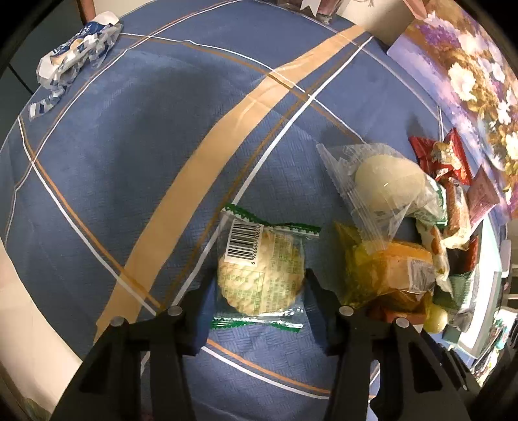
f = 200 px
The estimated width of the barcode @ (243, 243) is 1.8 centimeters.
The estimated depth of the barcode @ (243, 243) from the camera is 10.9 centimeters.
